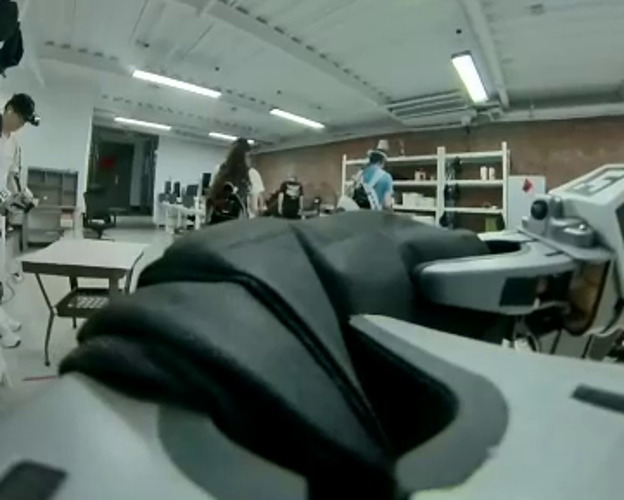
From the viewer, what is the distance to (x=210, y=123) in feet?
15.064

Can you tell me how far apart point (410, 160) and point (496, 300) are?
4440mm

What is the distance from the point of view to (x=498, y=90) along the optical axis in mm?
2584

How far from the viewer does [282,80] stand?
334.6cm

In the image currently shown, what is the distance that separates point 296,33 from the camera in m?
2.220

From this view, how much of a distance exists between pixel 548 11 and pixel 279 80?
3529 millimetres

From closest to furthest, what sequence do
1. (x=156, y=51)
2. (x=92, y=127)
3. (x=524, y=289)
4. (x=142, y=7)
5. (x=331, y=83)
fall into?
1. (x=524, y=289)
2. (x=142, y=7)
3. (x=156, y=51)
4. (x=331, y=83)
5. (x=92, y=127)

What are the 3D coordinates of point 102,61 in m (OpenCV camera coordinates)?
(-3.063, -2.438, 2.522)

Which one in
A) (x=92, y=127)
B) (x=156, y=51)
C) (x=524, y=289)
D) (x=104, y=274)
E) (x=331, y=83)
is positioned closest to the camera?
(x=524, y=289)

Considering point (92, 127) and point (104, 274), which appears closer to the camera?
point (104, 274)

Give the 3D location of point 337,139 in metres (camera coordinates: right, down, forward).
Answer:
(0.475, -2.061, 4.543)

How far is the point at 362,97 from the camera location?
3470mm

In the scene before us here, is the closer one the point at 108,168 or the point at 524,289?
the point at 524,289

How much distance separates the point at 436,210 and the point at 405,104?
185.0 centimetres

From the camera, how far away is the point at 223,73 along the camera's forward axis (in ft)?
10.453

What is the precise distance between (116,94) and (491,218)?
673.5cm

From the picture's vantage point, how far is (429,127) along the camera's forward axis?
3950 millimetres

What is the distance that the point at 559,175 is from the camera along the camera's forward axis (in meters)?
2.910

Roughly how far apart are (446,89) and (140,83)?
501.8 cm

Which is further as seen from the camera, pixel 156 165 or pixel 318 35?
pixel 156 165

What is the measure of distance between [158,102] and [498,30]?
5.520 meters

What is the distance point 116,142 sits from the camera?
4132 mm

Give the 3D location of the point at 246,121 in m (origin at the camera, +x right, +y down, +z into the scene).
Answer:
(-1.313, -2.412, 4.544)
